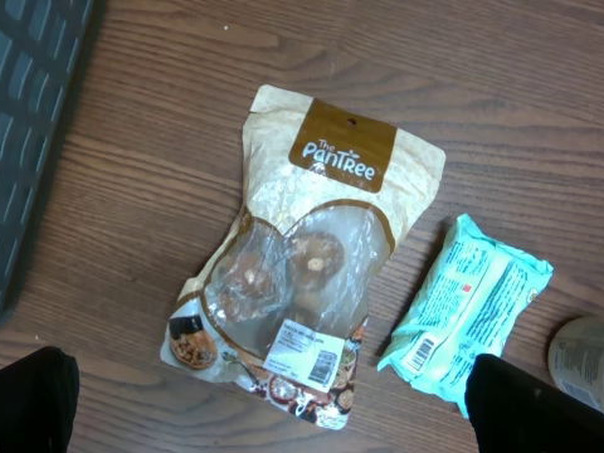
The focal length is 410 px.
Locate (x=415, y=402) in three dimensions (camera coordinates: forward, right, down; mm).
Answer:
(318, 86, 134)

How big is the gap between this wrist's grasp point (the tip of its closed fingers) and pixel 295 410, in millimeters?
216

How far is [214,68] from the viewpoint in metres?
0.322

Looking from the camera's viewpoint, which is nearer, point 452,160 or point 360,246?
point 360,246

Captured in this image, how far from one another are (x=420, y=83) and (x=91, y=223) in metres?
0.283

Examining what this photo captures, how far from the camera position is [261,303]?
28.4cm

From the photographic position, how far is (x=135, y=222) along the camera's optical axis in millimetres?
310

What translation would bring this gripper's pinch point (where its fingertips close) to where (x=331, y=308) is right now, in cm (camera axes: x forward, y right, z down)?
(18.9, 2.9, 2.3)

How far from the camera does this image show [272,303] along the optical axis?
28.4cm

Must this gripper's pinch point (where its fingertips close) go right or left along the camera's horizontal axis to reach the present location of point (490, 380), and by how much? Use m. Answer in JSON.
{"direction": "right", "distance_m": 0.049}

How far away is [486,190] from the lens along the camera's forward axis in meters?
0.331

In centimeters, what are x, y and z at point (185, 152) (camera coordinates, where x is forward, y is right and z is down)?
(31.6, -9.2, -5.8)

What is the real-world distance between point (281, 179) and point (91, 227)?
155 millimetres

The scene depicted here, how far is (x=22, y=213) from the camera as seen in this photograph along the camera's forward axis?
0.254m

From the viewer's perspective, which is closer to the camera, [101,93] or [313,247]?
[313,247]

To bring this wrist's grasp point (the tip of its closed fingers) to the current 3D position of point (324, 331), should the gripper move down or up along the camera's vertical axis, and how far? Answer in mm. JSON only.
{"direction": "down", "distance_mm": 38}

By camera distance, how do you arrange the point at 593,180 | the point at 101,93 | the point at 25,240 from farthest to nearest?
the point at 593,180, the point at 101,93, the point at 25,240

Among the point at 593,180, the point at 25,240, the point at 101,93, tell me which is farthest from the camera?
the point at 593,180

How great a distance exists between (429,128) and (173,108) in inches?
8.02

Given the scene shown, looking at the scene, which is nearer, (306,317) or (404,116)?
(306,317)

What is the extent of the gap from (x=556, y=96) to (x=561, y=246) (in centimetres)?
11.9

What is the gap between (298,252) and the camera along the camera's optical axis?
0.940 ft

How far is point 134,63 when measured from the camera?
31.8cm

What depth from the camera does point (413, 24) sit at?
13.23 inches

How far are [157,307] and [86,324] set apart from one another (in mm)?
58

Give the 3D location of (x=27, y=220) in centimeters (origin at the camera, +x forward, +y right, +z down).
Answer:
(26.6, -19.0, -0.4)

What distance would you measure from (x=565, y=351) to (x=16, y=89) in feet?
1.298
